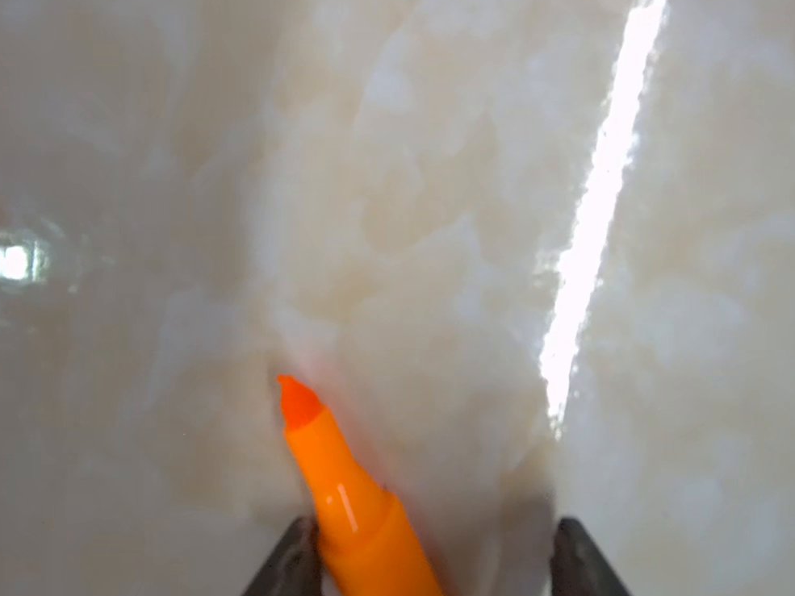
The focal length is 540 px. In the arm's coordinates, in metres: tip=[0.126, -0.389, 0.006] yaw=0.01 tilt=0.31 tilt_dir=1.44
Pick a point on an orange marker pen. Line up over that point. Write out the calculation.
Orange marker pen: pixel (370, 551)
Spot straight below the gripper: (429, 553)
Offset right in the picture ≈ -0.010 m
Offset up in the picture ≈ 0.004 m
Picture right, in the arm's axes = (cos(yaw), sin(yaw)) = (cos(0.01), sin(0.01)) = (1.000, 0.010)
Picture up, in the arm's axes = (-sin(yaw), cos(yaw)) = (-0.010, 1.000)
Move = offset right * picture right + offset up * picture up = -0.010 * (1.000, 0.010) + 0.004 * (-0.010, 1.000) = (-0.010, 0.004) m
Target = tip + move = (0.126, -0.389) + (-0.010, 0.004) = (0.116, -0.385) m
Length of the move = sqrt((-0.010)^2 + 0.004^2) = 0.011 m
Already lined up (within 0.02 m)? 0.011 < 0.02, so yes
